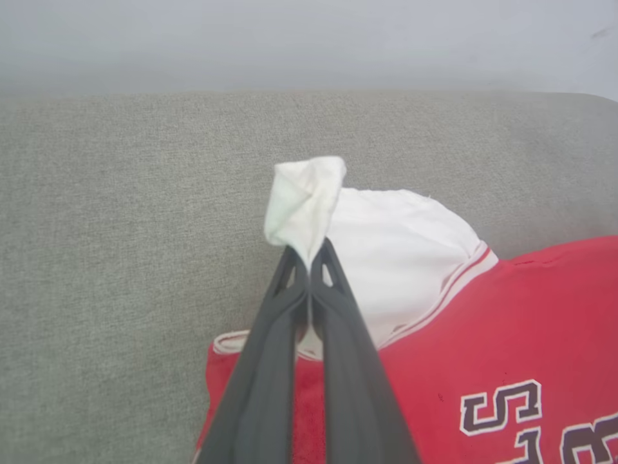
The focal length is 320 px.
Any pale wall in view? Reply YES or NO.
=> YES.
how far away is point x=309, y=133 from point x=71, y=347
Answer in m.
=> They're about 0.235 m apart.
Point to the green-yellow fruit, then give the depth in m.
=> No green-yellow fruit in view, so I can't say.
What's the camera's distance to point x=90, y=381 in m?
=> 0.176 m.
